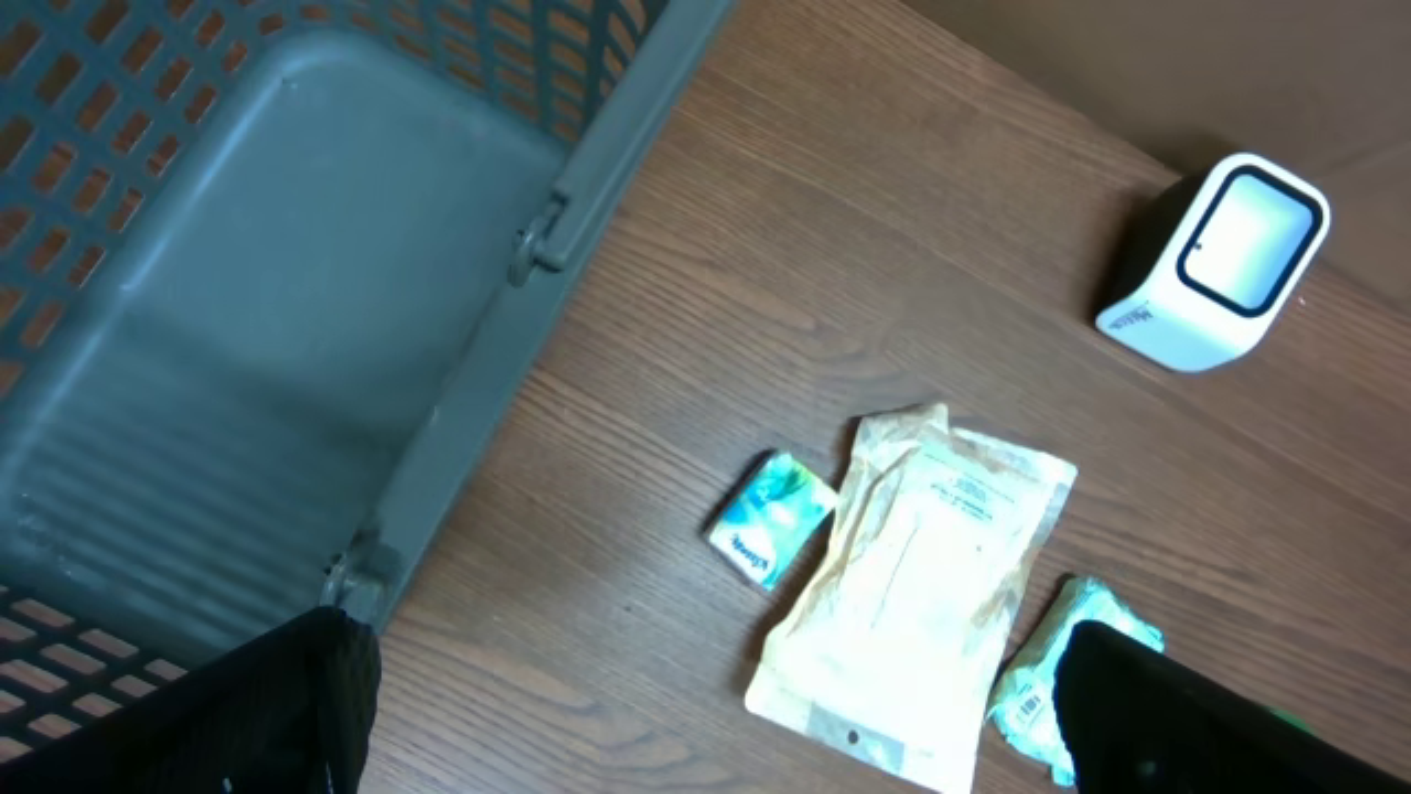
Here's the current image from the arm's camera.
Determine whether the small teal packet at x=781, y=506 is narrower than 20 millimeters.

no

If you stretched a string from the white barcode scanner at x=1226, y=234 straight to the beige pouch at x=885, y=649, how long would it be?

~345 millimeters

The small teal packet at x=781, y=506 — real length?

~73 millimeters

